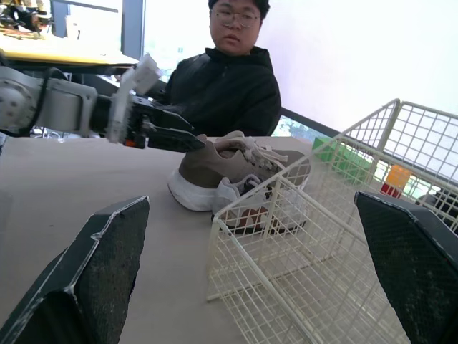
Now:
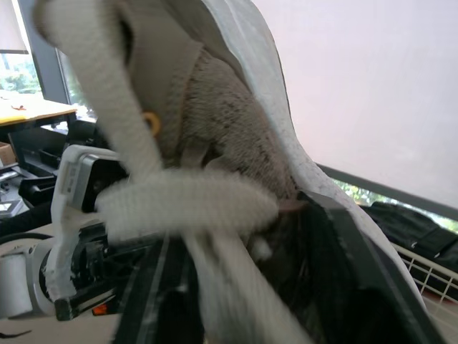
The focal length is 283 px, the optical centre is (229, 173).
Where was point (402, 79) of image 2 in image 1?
out of view
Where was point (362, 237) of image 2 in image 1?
on the gripper
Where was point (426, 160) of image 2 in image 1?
out of view
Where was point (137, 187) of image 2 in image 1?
moved
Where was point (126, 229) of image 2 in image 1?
moved
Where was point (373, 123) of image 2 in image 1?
out of view
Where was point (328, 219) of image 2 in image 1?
on the gripper
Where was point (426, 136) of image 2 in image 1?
out of view
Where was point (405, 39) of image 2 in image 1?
out of view
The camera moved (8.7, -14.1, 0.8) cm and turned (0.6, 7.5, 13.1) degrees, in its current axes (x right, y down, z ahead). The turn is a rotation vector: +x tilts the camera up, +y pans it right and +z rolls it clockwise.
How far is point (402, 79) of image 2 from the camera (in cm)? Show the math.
Same point in image 1: out of view, so can't triangulate
Depth by eye ≈ 54.8 cm
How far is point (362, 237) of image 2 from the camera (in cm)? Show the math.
Same point in image 1: it moves with the camera, so can't triangulate
Depth by eye ≈ 6.9 cm
